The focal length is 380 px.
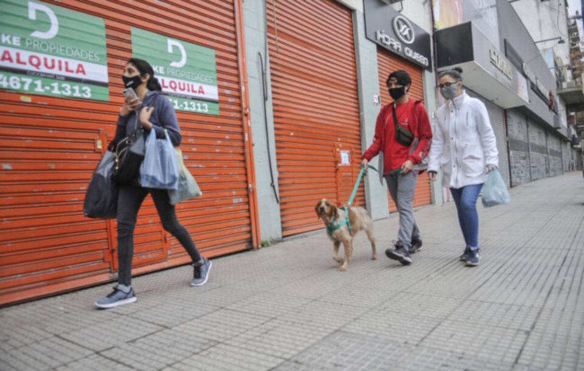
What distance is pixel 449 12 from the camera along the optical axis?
44.1 feet

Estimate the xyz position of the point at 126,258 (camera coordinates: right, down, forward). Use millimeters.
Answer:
(-1357, 596, 3098)

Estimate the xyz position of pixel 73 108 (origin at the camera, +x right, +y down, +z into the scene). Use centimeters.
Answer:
(-218, -76, 378)

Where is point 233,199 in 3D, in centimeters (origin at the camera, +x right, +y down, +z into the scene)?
(-83, 20, 543)

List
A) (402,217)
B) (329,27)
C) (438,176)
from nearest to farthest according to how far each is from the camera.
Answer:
(402,217) < (329,27) < (438,176)

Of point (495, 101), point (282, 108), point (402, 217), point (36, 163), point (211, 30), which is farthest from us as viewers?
point (495, 101)

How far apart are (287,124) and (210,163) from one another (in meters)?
1.95

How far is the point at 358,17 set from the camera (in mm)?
8570

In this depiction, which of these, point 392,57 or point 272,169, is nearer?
point 272,169

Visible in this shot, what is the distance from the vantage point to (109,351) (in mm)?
2199

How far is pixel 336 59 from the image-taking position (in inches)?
314

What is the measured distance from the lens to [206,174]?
504 centimetres

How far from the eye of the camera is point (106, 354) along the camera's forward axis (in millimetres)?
2162

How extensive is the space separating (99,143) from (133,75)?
110cm

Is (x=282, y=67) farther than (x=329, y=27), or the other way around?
(x=329, y=27)

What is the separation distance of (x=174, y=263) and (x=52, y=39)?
2.68 m

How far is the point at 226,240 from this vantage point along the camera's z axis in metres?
5.29

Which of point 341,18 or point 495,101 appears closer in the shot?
point 341,18

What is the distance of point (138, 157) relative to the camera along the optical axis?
3.02 m

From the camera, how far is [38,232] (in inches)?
137

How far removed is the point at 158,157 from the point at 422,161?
280cm

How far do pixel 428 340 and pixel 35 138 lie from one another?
144 inches

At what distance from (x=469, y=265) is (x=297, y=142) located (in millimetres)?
3773
